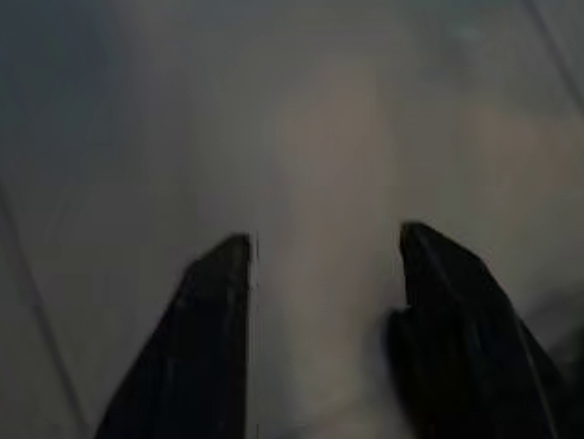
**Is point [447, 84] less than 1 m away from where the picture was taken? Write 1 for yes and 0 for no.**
1

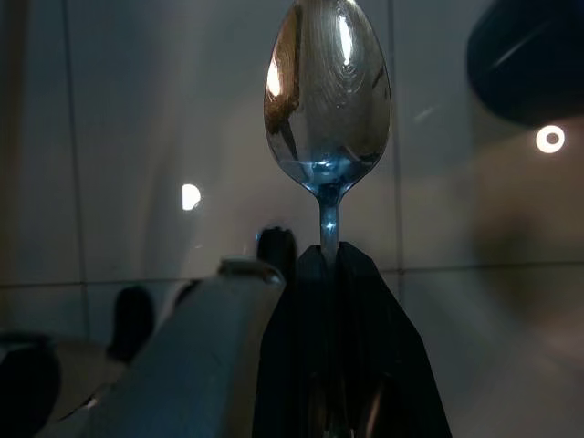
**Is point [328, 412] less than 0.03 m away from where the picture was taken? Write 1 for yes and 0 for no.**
0

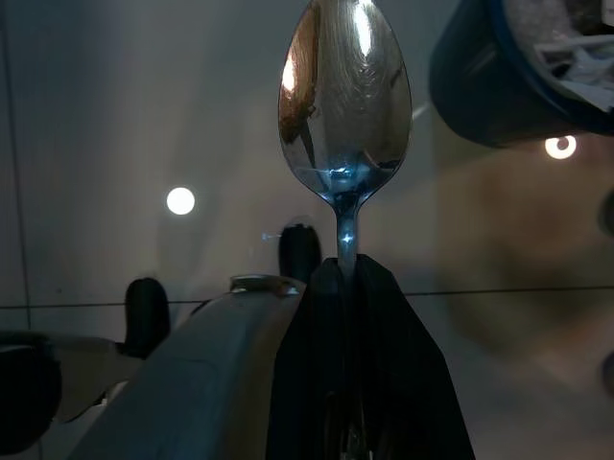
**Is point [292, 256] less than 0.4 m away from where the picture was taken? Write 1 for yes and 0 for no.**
0

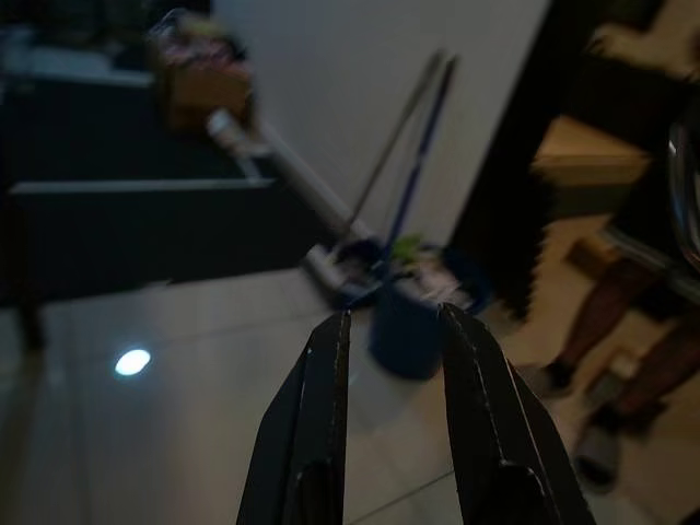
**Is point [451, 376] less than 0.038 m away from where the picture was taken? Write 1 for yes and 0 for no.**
0

